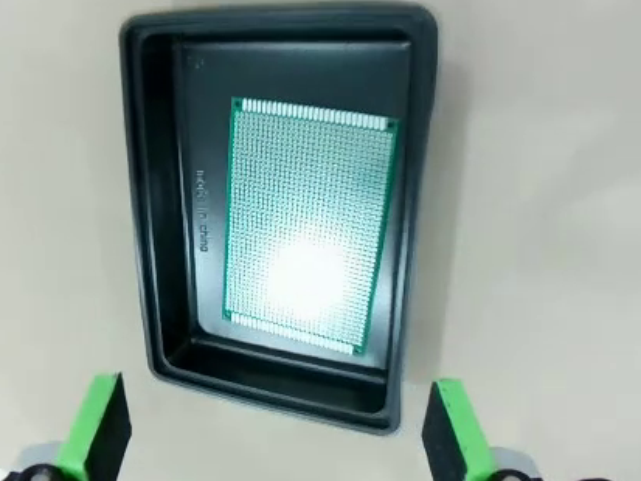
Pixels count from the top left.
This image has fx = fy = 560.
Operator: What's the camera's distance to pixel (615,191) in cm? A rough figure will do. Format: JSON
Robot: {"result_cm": 22}
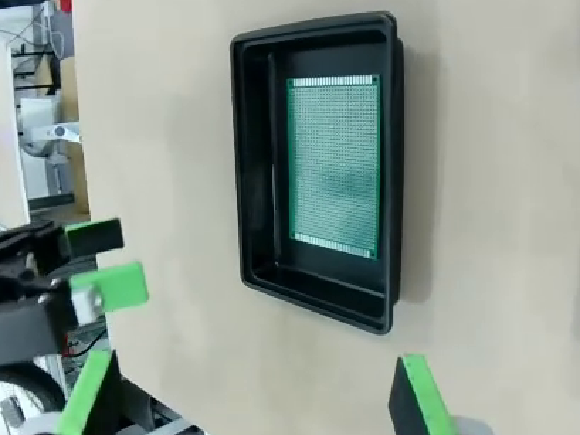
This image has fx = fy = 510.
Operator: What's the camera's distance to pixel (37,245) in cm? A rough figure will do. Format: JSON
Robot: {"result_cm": 29}
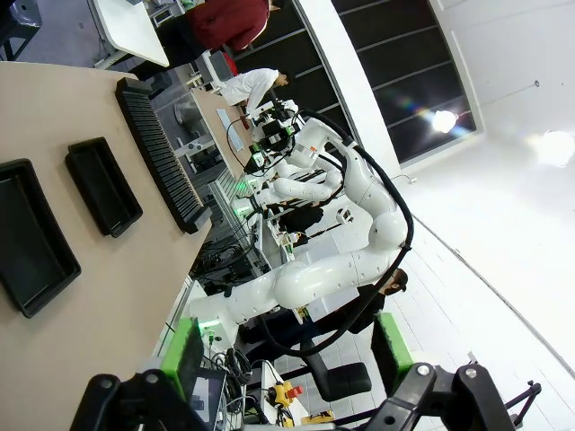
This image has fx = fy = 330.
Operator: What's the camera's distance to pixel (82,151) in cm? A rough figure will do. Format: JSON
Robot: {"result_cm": 53}
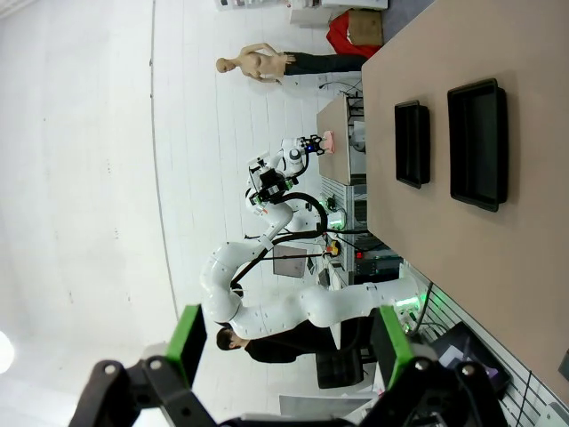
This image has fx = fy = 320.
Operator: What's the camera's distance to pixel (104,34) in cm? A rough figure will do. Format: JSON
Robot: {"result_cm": 291}
